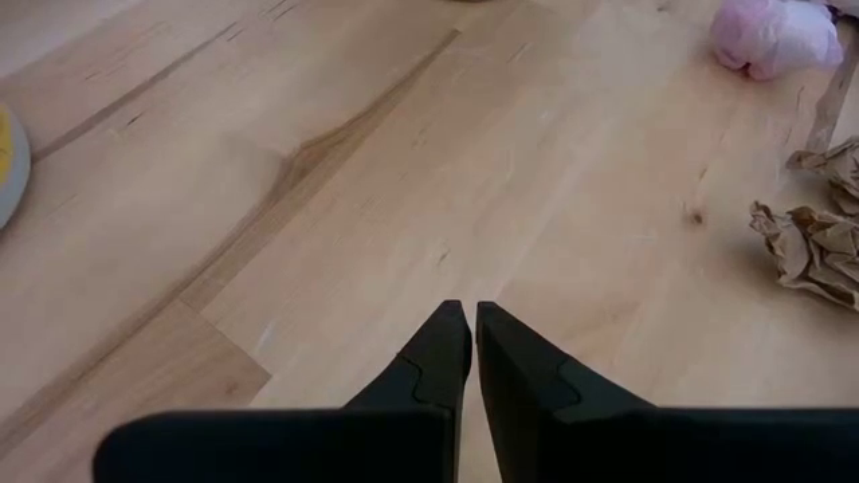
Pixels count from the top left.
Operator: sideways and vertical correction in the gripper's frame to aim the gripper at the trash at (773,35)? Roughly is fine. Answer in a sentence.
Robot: Move the gripper 147mm to the right and 79mm up.
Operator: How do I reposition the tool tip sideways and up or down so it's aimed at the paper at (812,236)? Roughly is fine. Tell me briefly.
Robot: 128mm to the right and 5mm up.
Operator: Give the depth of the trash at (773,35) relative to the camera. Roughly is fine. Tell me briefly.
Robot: 199mm from the camera.
